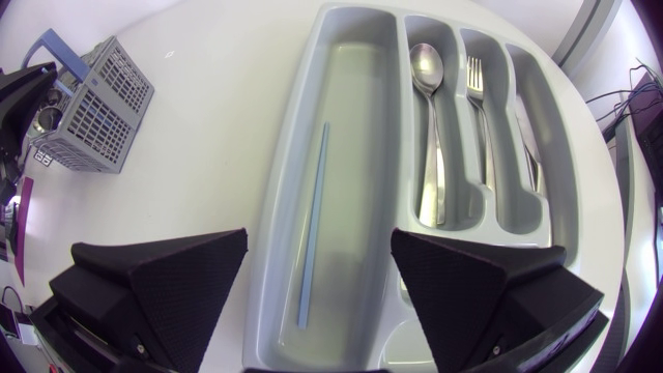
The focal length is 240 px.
Of the spot at pixel (312, 323) and the spot at pixel (242, 161), nearest the camera position is the spot at pixel (312, 323).
Of the tray at pixel (277, 207) and the spot at pixel (388, 49), the one with the larger depth is the spot at pixel (388, 49).
The distance from the camera to the spot at pixel (395, 102) is 0.182 metres.
From the camera's viewpoint, the farther of the spot at pixel (160, 24) and the spot at pixel (451, 190) is the spot at pixel (160, 24).
From where the picture was taken, the spot at pixel (266, 22) is about 0.307 metres away.
Taking depth into account, the spot at pixel (451, 190) and the tray at pixel (277, 207) are 0.141 metres apart.
